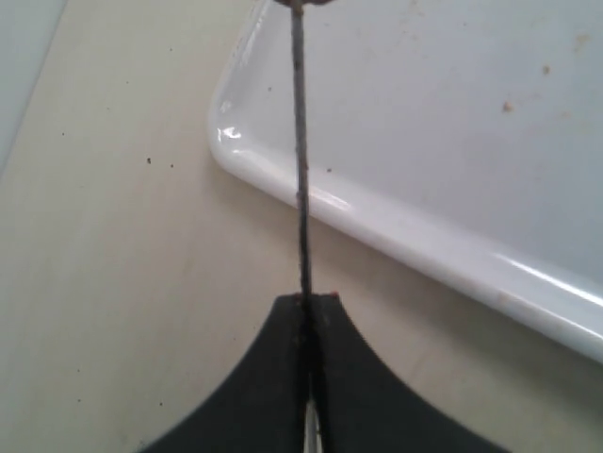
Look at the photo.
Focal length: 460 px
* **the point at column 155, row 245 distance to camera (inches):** 9.6
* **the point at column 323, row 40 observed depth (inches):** 8.2
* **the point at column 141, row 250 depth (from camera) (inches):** 9.8
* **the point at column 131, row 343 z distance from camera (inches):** 9.5
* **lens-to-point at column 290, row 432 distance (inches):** 2.5
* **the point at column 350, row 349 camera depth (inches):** 3.5
